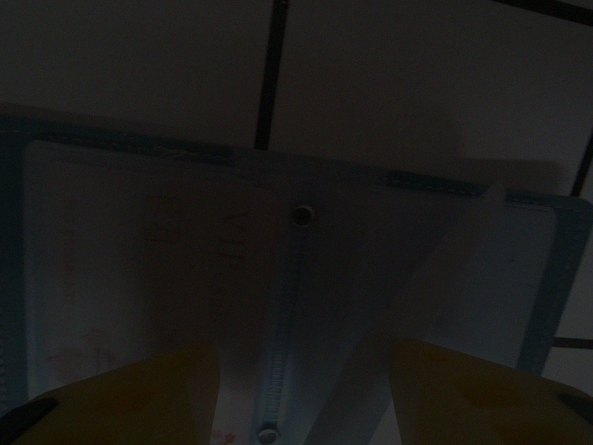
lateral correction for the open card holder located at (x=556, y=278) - right
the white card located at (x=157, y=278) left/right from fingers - 3.8 cm left
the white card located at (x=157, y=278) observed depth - 9.5 cm
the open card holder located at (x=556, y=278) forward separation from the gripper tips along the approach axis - 3.1 cm
